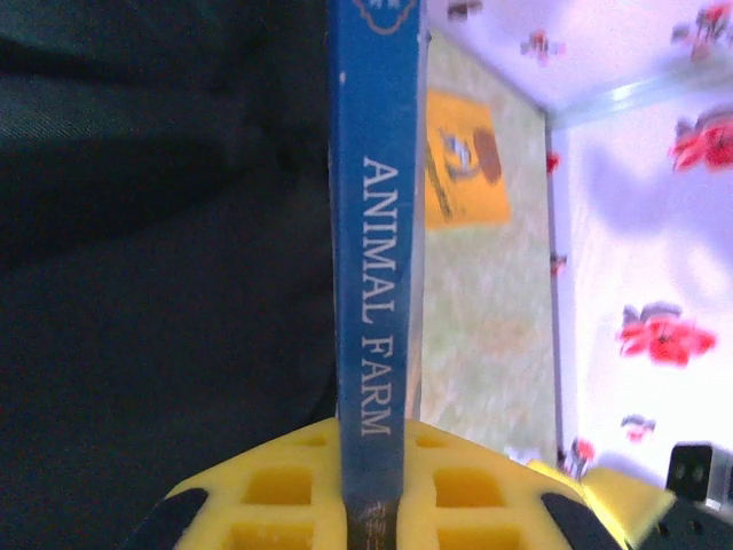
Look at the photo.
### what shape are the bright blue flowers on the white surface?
the flowers are red, not bright blue

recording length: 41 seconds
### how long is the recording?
41 seconds

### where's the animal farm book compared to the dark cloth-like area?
the book is right next to the dark area, on its right side.

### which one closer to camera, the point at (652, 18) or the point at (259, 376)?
the point at (259, 376)

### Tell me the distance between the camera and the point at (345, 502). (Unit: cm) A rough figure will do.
6 cm

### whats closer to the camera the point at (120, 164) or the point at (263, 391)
the point at (120, 164)

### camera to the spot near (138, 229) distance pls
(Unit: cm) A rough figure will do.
21 cm

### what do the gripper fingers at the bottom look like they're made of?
soft plastic or rubber

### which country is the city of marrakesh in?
marrakesh is in morocco.

